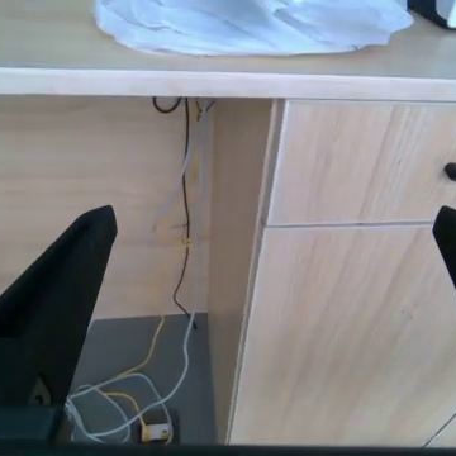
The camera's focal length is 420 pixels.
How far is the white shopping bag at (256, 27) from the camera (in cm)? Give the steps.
Actual size ≈ 23.0 cm
Edge pixels: (98, 27), (407, 27)
Apparent size = 407 - 98 = 309 px
Distance = focal length × actual size / apparent size = 420 × 23.0 / 309 = 31.3 cm
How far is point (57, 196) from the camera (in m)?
0.948
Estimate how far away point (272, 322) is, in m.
0.513
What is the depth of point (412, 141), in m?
0.349
